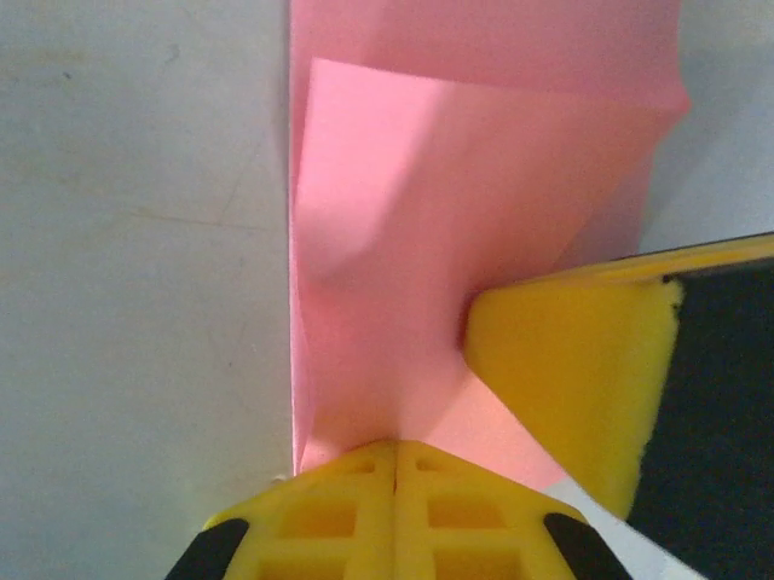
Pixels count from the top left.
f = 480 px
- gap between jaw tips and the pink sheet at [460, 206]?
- 0.052 meters away.
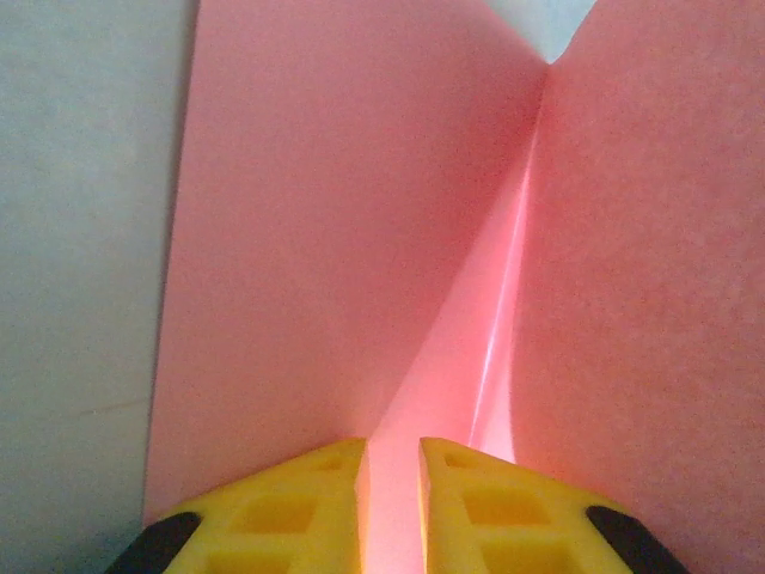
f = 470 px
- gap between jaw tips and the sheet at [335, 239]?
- 0.047 meters away.
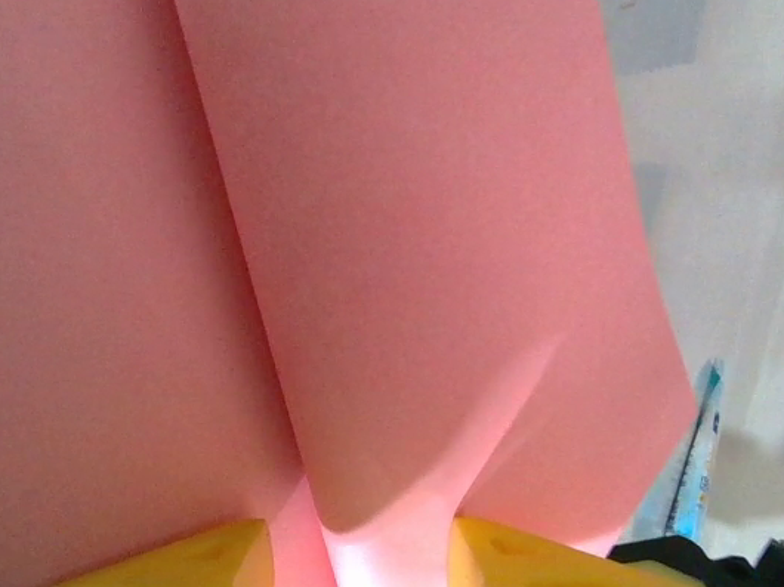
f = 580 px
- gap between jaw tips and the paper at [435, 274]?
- 0.046 meters away.
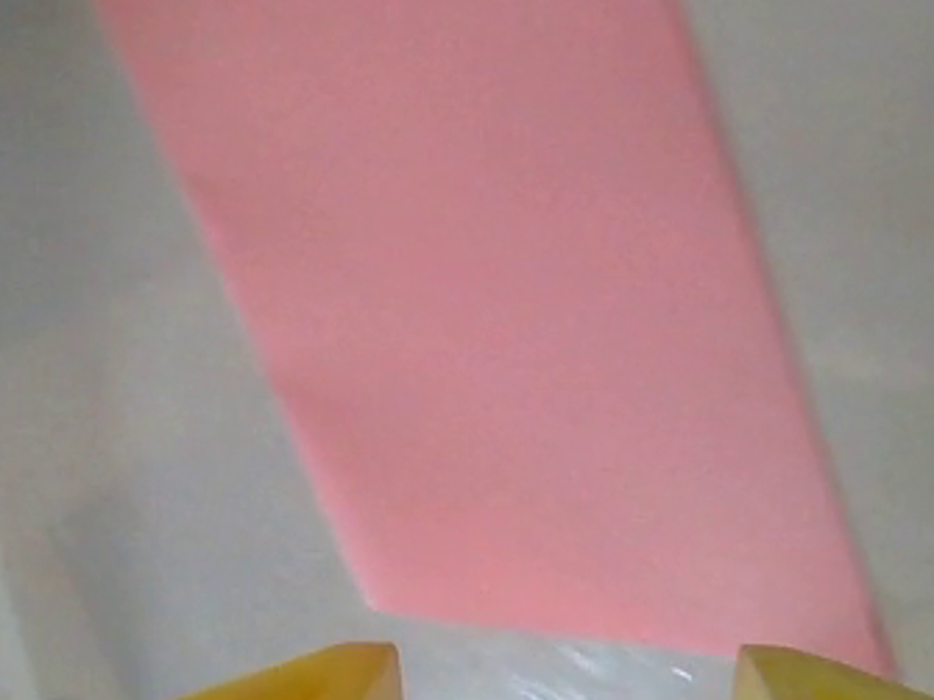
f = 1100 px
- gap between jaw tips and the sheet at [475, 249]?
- 0.060 meters away.
